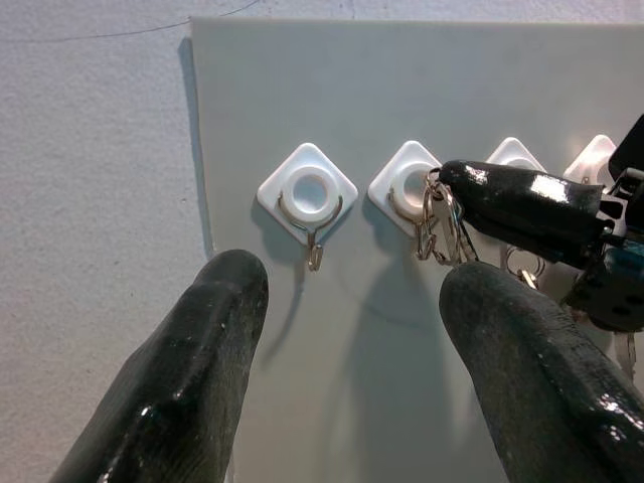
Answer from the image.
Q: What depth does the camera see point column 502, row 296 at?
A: 7.8 cm, roughly.
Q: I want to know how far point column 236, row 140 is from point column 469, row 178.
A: About 10.5 cm apart.
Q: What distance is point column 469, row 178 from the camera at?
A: Approximately 16.1 cm.
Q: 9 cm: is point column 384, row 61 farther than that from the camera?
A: Yes
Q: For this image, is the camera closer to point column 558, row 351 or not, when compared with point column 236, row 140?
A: Yes
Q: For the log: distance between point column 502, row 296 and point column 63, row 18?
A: About 20.9 cm, straight-line.
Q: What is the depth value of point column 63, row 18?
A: Estimated at 17.9 cm.
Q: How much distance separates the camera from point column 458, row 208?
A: 16.7 cm, roughly.
